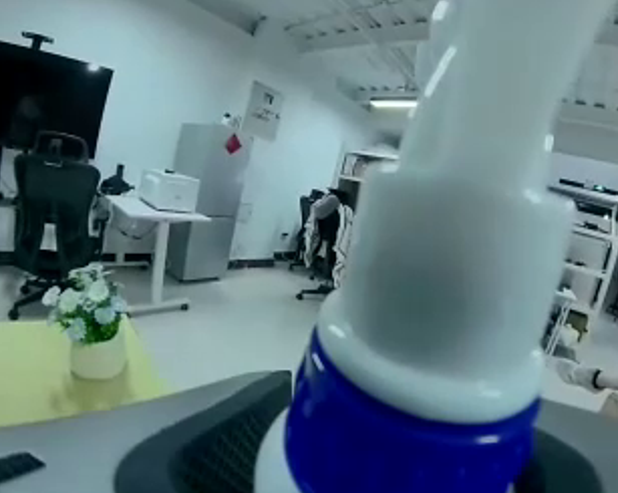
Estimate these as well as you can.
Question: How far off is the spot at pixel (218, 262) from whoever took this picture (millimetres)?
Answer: approximately 3078 mm

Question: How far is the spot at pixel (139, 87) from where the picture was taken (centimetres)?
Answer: approximately 248.3 cm

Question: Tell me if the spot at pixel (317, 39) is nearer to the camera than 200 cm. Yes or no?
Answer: no

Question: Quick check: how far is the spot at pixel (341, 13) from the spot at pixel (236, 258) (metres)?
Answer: approximately 2.882 m

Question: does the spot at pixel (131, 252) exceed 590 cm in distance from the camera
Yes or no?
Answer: no

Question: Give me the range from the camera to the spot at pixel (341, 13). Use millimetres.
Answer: approximately 2471 mm

